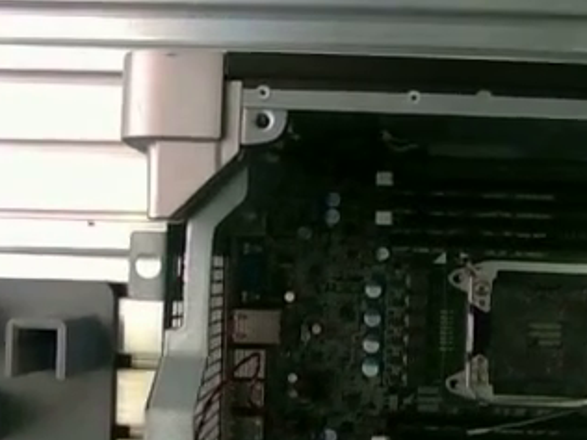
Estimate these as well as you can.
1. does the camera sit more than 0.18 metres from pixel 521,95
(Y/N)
Y
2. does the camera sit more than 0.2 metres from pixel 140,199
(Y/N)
Y
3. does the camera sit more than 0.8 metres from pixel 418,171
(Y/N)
N
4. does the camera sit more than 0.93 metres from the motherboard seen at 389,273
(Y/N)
N
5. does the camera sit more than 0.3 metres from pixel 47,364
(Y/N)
Y
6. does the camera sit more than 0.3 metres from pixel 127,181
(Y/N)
Y
